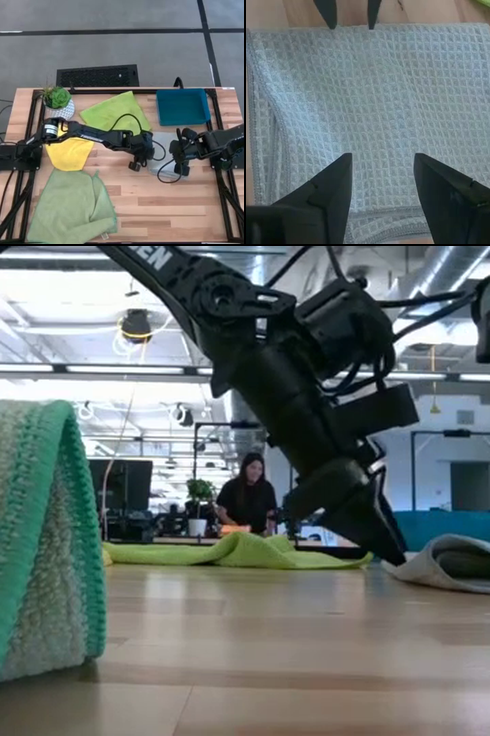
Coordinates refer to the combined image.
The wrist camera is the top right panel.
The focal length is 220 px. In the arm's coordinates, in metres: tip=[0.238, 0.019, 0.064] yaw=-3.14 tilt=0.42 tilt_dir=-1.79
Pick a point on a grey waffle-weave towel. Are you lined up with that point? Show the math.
Grey waffle-weave towel: pixel (381, 102)
Where the gripper would land: (366, 149)
Offset right in the image ≈ 0.014 m
Offset up in the image ≈ 0.041 m
Image right, in the arm's axes = (cos(yaw), sin(yaw)) = (cos(-3.14), sin(-3.14)) = (-1.000, -0.002)
Image up, in the arm's axes = (-sin(yaw), cos(yaw)) = (0.002, -1.000)
Move = offset right × image right + offset up × image up = 0.014 × (-1.000, -0.002) + 0.041 × (0.002, -1.000) = (-0.014, -0.041) m
New position = tip + move = (0.238, 0.019) + (-0.014, -0.041) = (0.224, -0.022) m
Length of the move = √((-0.014)² + (-0.041)²) = 0.043 m
Lined up (within 0.02 m)? 0.043 ≥ 0.02, so no
